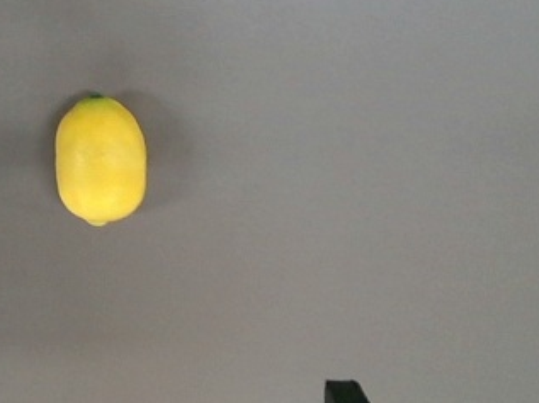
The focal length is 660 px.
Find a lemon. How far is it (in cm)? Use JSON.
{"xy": [99, 138], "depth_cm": 43.1}
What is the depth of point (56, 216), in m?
0.503
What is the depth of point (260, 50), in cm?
46.1
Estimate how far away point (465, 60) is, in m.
0.462
